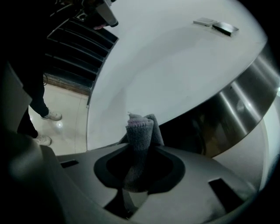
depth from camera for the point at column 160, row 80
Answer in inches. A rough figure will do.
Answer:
Along the camera's viewing axis, the point at column 160, row 80 is 7 in out.
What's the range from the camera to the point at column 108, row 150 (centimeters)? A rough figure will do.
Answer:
The camera is separated from the point at column 108, row 150 by 6 cm.
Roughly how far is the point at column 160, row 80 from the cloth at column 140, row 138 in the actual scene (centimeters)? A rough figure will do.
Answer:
Taking depth into account, the point at column 160, row 80 and the cloth at column 140, row 138 are 16 cm apart.
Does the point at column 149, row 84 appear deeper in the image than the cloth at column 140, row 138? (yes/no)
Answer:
Yes.
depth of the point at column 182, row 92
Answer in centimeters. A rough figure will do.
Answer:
Along the camera's viewing axis, the point at column 182, row 92 is 13 cm out.
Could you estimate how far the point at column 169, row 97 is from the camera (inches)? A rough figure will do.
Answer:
In camera coordinates, the point at column 169, row 97 has a depth of 6 in.
